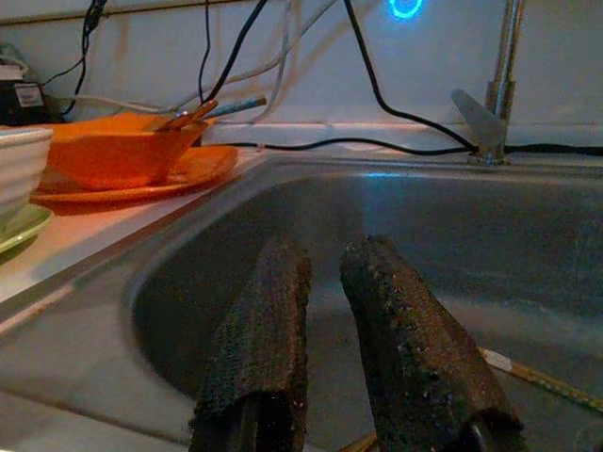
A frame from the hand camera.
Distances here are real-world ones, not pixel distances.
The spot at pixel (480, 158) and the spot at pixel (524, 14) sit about 16.1 centimeters from each other.
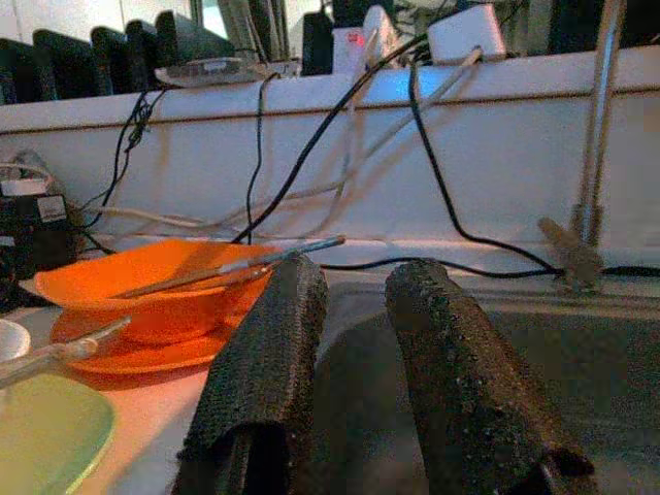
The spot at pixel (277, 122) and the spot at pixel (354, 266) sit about 20.1 centimeters from each other.
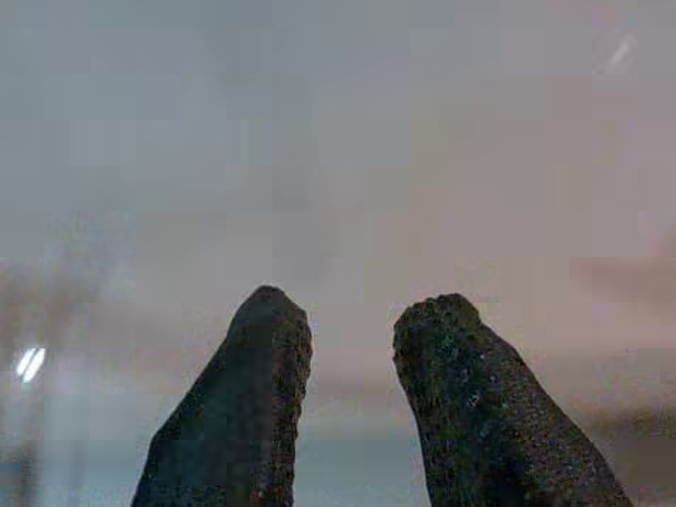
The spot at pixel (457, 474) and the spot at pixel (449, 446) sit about 0.4 centimeters from each other.
